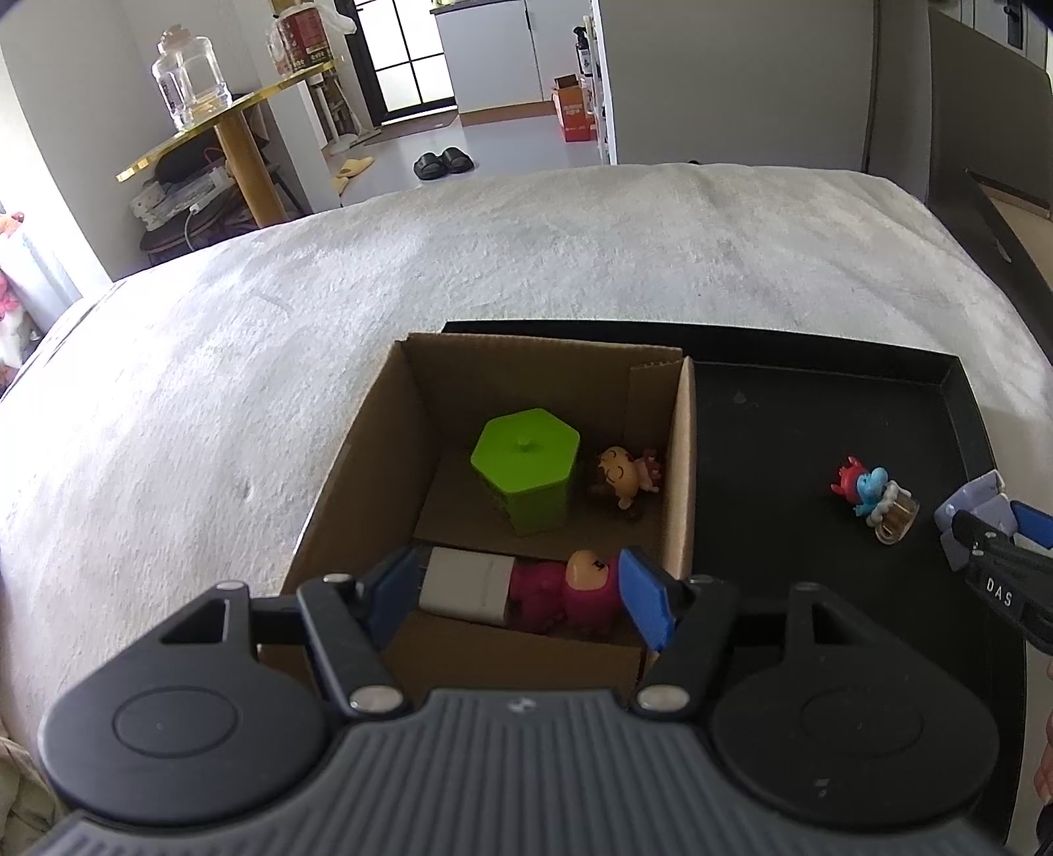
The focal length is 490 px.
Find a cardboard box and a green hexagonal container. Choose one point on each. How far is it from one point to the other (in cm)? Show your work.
Cardboard box: at (369, 448), depth: about 23.6 cm
Green hexagonal container: at (527, 468), depth: about 24.3 cm
Difference across the image: about 8.0 cm
Depth difference = 24.3 - 23.6 = 0.7 cm
Distance = sqrt(difference across the image^2 + depth difference^2) = sqrt(8.0^2 + 0.7^2) = 8.0 cm
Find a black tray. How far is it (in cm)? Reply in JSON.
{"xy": [823, 422], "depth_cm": 29.2}
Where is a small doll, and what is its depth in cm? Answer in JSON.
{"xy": [622, 478], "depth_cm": 25.4}
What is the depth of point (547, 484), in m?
0.236
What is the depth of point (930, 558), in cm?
21.6
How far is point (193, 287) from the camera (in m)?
0.654
